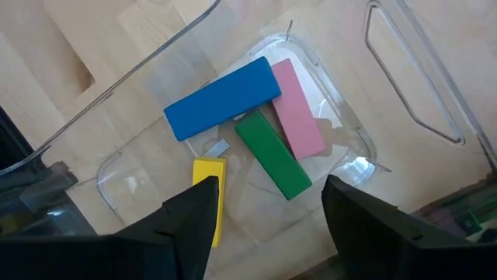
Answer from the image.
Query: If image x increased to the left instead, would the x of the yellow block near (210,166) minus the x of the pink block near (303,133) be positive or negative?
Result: positive
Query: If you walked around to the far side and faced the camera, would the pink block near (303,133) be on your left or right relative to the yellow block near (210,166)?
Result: left
